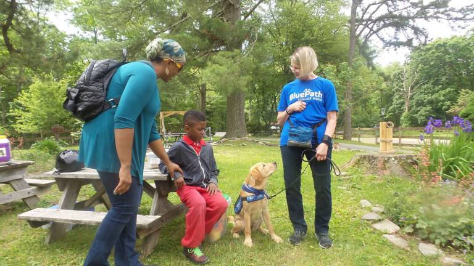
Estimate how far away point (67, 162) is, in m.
2.961
